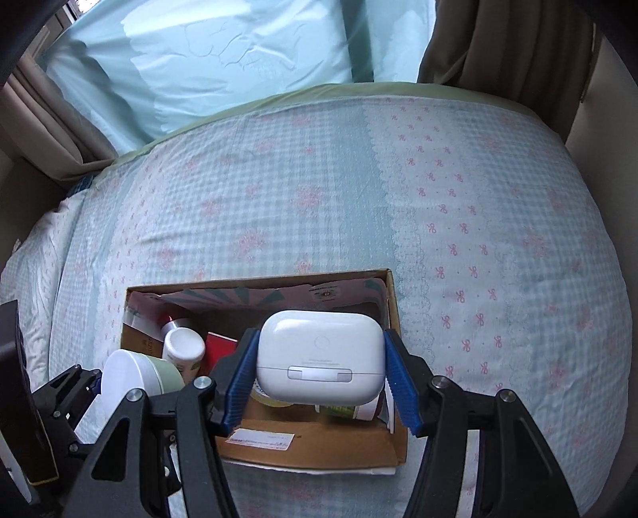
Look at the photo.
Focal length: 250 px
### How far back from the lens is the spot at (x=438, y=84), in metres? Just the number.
0.435

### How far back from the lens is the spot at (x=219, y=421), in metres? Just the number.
0.060

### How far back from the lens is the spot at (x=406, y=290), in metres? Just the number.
0.281

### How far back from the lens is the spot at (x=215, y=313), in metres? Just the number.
0.309

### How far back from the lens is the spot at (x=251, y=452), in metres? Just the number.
0.173

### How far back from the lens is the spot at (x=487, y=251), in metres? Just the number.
0.273

